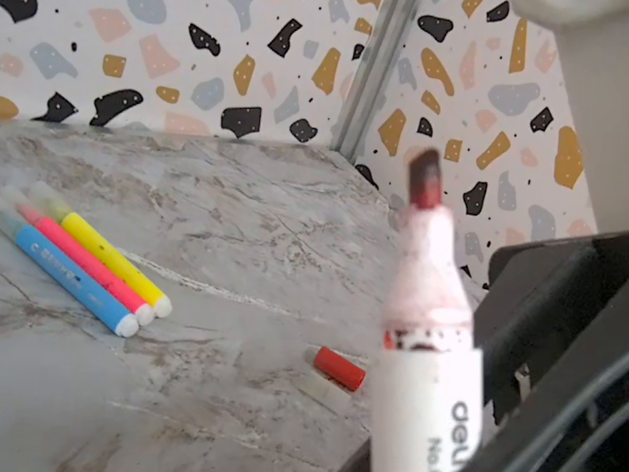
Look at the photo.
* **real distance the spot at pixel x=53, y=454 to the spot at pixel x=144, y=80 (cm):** 42.9
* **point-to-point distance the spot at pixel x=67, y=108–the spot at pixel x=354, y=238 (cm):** 28.0
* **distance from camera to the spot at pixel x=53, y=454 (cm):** 33.1
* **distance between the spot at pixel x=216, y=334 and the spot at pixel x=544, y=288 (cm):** 36.2
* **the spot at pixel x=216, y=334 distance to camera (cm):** 45.8
